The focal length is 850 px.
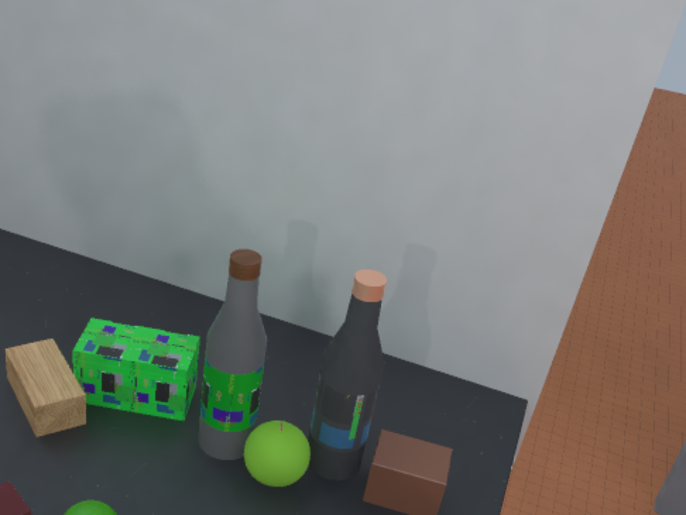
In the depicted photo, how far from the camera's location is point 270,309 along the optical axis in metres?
1.115

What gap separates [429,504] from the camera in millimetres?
839

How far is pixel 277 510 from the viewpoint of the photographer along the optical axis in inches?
32.54

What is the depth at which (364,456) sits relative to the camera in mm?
915

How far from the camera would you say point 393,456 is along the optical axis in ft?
2.769

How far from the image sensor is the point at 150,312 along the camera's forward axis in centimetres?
108.3

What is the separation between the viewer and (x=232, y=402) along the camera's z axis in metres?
0.835

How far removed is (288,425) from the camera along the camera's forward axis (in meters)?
0.848

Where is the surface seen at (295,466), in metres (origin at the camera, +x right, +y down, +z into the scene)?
(-0.046, 0.206, 0.825)

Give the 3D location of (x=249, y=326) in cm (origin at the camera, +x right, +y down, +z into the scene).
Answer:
(-9.0, 6.6, 80.5)
